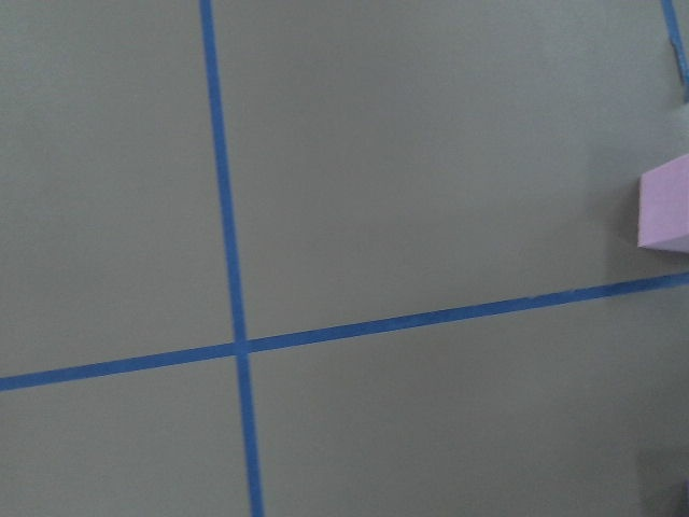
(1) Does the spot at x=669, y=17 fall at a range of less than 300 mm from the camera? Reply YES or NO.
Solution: NO.
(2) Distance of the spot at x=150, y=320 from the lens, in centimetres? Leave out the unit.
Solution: 39.0
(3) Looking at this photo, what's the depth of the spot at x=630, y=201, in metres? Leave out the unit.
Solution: 0.415
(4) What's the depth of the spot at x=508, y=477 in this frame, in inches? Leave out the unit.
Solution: 15.2
